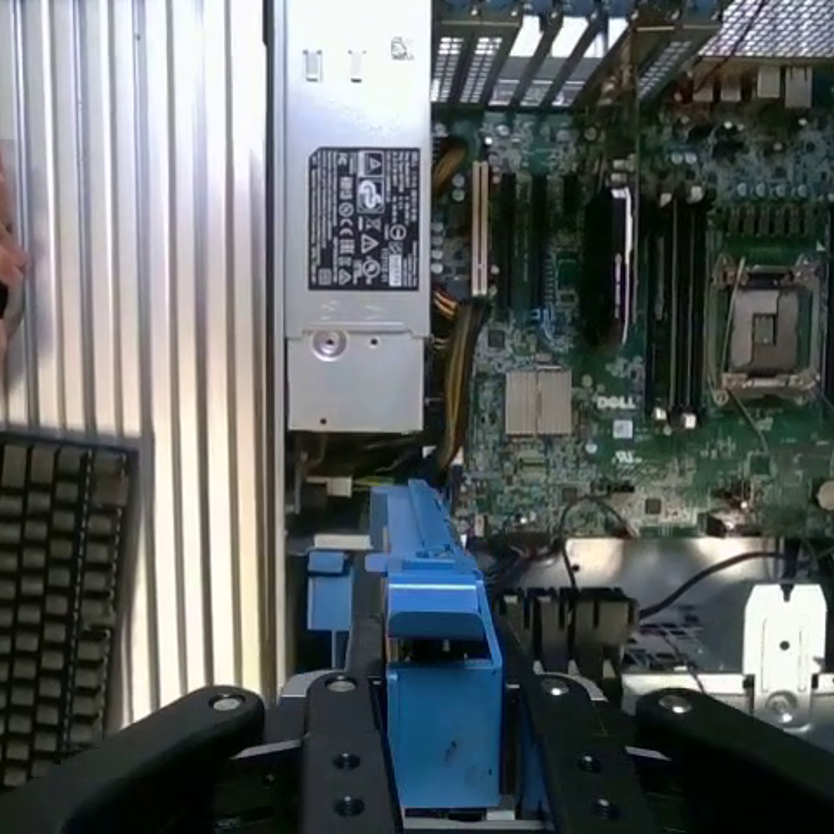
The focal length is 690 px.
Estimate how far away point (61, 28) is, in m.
0.464
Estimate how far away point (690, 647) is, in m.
0.433
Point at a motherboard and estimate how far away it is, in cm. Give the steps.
Position in the image: (676, 268)
Opposite edges: (670, 106), (670, 534)
Size in the image = 534 - 106 = 428 px
True size ≈ 28.9 cm
Depth = focal length * true size / size in the image = 690 * 28.9 / 428 = 46.6 cm
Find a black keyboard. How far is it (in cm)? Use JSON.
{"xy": [35, 513], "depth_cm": 45.5}
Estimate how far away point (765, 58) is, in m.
0.413
